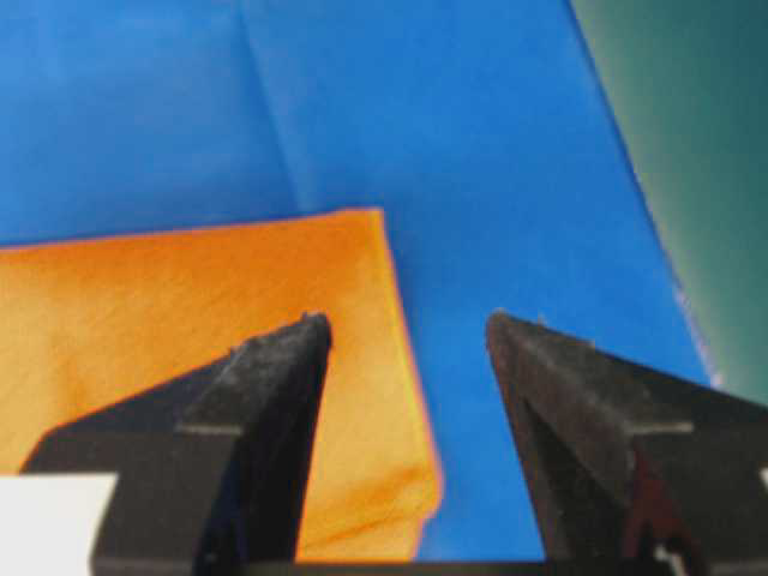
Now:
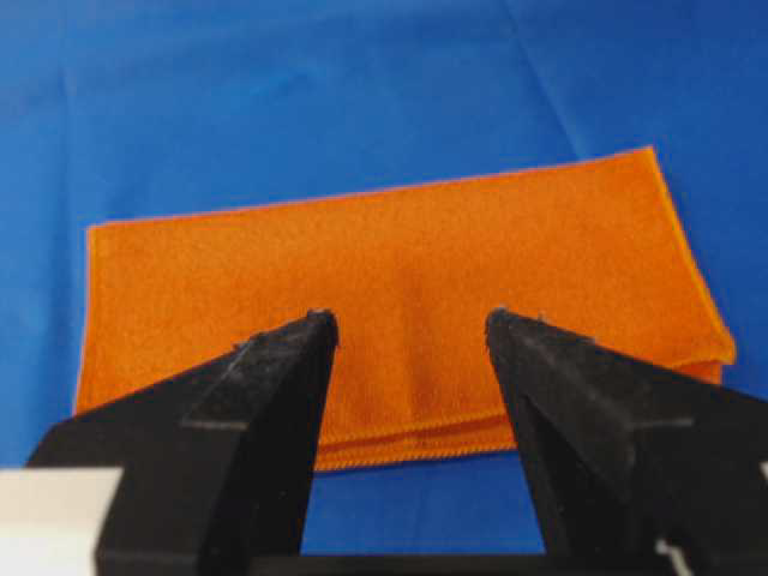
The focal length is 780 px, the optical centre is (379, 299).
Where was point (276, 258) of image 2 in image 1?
out of view
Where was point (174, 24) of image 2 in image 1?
out of view
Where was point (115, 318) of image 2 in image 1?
out of view
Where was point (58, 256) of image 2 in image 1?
out of view
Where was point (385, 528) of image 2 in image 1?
out of view
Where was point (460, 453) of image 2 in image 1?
out of view
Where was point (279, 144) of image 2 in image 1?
out of view
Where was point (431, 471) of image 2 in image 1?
out of view
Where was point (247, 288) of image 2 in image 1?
out of view
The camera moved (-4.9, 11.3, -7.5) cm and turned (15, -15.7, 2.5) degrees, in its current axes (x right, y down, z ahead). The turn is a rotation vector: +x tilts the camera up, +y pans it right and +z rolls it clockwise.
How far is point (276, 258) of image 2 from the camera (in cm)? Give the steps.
In image 1: out of view, so can't triangulate
Depth by eye ≈ 36.5 cm
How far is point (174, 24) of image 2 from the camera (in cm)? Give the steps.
In image 1: out of view, so can't triangulate
Depth by eye ≈ 48.3 cm
